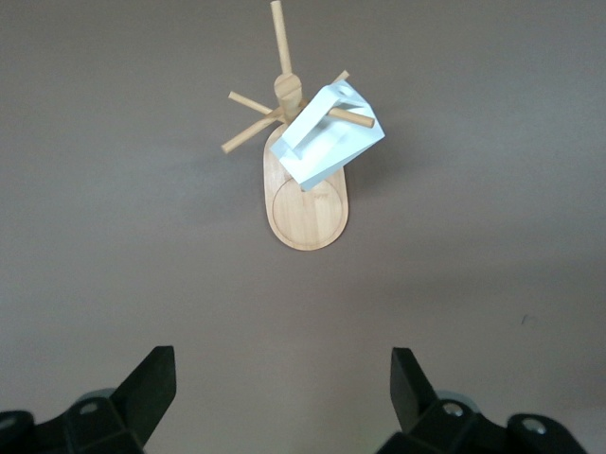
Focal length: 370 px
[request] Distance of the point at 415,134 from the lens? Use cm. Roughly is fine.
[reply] 62cm
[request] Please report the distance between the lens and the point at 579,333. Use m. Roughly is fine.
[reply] 0.63m
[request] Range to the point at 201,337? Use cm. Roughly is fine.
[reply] 65cm
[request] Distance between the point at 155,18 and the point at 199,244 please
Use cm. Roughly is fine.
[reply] 39cm
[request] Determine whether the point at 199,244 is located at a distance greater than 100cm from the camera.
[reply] No
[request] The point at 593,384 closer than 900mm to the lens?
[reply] Yes
